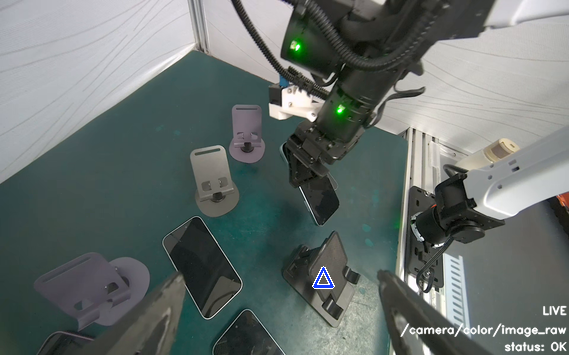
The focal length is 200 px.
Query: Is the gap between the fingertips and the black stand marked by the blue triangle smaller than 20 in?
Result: yes
